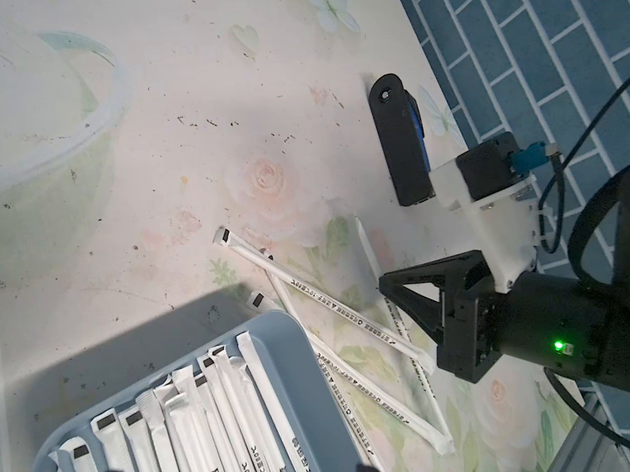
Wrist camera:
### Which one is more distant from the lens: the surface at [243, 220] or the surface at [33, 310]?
It's the surface at [243, 220].

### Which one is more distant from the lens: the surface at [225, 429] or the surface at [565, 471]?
It's the surface at [565, 471].

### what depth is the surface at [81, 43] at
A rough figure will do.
Approximately 27 centimeters.

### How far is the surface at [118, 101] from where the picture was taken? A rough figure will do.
Maybe 28 centimeters.

